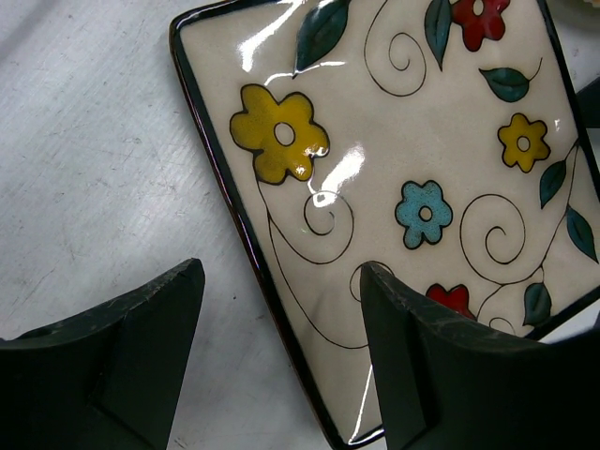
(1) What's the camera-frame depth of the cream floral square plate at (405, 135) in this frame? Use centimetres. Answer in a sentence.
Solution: I'd estimate 19.4 cm.
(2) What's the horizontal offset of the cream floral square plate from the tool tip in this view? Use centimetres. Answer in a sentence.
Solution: My estimate is 6.4 cm to the right.
